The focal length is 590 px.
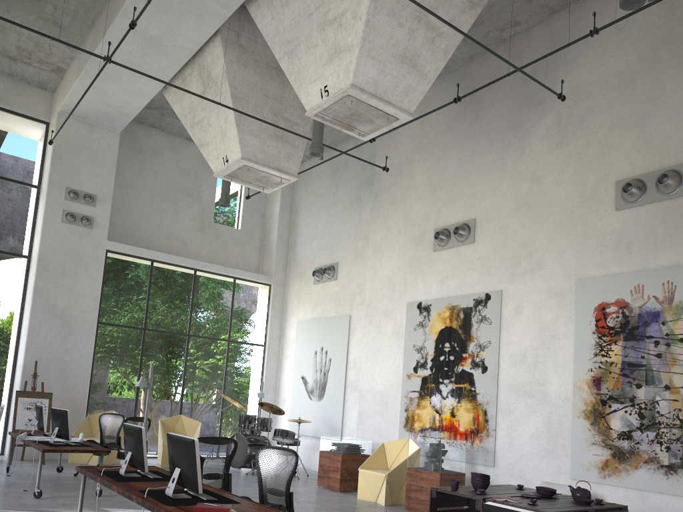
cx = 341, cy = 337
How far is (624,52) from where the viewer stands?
29.2 feet

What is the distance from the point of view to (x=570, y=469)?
8724 mm

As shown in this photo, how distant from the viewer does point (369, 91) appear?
8.10 meters

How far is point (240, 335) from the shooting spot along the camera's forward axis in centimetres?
3677

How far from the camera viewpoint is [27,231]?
25872mm

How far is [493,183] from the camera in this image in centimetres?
1061

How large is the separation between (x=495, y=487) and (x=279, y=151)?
6.99m

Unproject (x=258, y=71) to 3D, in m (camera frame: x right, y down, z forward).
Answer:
(-1.49, -4.80, 10.54)

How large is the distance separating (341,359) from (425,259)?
12.0ft

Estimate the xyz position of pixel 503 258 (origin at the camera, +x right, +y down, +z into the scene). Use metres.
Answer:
(2.83, -1.38, 10.22)

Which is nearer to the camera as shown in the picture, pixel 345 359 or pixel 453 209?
pixel 453 209

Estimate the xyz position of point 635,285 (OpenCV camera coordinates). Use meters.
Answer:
(4.16, -0.73, 8.29)

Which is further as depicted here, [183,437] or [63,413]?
[63,413]

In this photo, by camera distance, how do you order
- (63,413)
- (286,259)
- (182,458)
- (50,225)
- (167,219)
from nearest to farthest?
(182,458) → (63,413) → (50,225) → (167,219) → (286,259)

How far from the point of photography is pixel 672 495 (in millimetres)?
7567

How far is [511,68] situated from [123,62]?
23.8 feet

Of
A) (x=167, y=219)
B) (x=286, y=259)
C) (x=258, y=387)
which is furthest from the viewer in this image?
(x=258, y=387)

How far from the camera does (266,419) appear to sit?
13311 mm

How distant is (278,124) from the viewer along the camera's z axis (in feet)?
35.3

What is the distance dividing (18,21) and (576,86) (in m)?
10.4

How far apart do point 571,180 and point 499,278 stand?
76.9 inches

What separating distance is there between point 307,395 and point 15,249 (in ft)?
73.6

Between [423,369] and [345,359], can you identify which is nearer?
[423,369]
